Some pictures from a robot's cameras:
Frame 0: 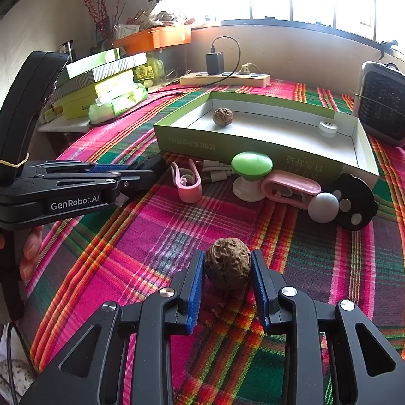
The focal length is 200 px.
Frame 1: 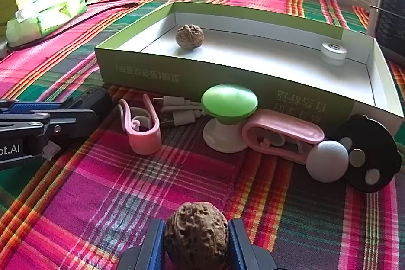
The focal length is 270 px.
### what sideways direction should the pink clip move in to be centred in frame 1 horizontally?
left

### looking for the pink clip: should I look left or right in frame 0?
right

